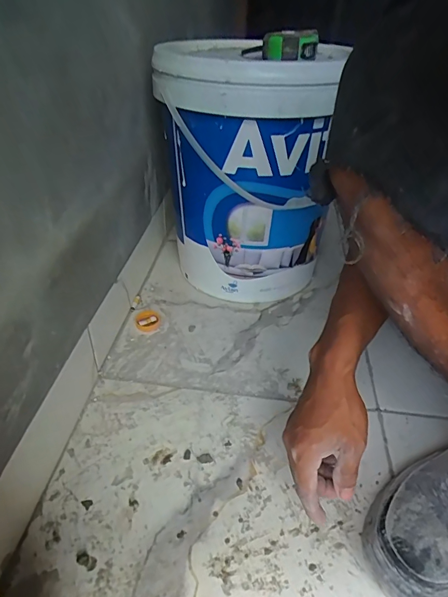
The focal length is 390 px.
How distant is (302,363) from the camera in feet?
1.916

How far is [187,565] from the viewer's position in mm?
376

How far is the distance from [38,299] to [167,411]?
0.743ft

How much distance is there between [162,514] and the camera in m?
0.411

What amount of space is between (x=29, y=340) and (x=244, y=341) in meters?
0.334

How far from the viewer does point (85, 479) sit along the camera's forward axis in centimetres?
44.0

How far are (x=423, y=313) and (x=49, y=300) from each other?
1.126 ft

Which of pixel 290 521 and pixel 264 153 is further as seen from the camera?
pixel 264 153

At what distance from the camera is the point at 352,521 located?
1.354 feet

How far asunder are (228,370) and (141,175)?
1.164 ft

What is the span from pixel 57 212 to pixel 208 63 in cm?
25.3

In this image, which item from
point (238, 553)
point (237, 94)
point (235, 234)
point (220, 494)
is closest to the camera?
point (238, 553)

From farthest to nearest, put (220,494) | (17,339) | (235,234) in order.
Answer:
(235,234) > (220,494) > (17,339)

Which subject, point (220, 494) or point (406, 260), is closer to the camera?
point (406, 260)

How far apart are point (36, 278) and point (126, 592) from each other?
29.9 centimetres

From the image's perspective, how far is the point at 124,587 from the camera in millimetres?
360

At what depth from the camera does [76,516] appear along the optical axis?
0.409m

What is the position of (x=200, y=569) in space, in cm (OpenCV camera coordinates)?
(-2.2, 25.8, 37.4)

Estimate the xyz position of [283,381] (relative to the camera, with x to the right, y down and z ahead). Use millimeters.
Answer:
(86, 119, 562)

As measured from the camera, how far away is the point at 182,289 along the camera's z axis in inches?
28.56

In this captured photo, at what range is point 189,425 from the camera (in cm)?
49.9

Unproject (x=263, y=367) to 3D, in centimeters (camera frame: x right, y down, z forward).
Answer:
(5.8, 10.2, 58.2)
